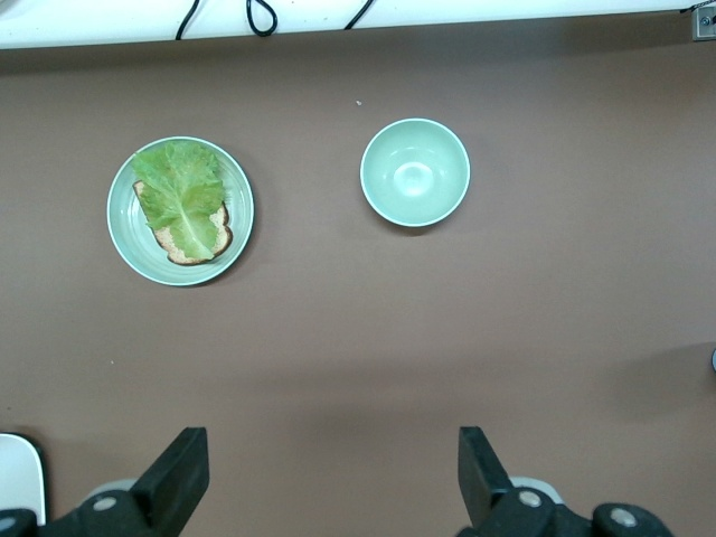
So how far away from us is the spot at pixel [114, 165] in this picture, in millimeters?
605mm.
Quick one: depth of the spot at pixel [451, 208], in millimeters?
537mm.
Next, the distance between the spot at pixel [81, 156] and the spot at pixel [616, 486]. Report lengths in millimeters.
866mm.
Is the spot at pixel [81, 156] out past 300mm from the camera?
Yes.
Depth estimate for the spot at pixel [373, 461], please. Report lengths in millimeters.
589mm.
